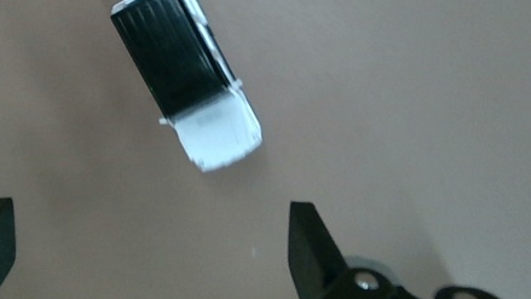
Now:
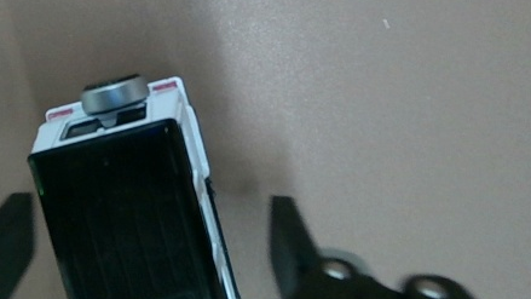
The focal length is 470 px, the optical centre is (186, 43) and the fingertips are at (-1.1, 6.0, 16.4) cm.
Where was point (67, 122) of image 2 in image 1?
[124, 6]
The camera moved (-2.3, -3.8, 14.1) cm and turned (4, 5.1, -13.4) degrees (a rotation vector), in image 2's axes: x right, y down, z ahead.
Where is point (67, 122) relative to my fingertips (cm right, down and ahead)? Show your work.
In image 1: (124, 6)
Lens distortion: small
Corrected for the turn = (124, 6) rotated by (-4, -5.1, 13.4) degrees = (88, 20)
Disparity in y = 20 - 122 = -102 px
Pixels from centre = 20 - 43 = -23 px
Depth = (focal length * move down - pixels from centre * move ahead) / disparity = (470 * (-3.8) - (-23) * 14.1) / (-102) = (-1786 - (-324.3)) / (-102) = -1461.7 / (-102) = 14.3 cm
Right of the camera = (x - centre x) * depth / focal length = (67 - 186) * 14.3 / 470 = -3.6 cm
Down from the camera = (y - centre y) * depth / focal length = (122 - 43) * 14.3 / 470 = 2.4 cm
Offset = (right, down, depth) - fingertips = (-3.6, 2.4, 14.3) - (-1.1, 6.0, 16.4) = (-2.5, -3.6, -2.1) cm
Between the fingers? no
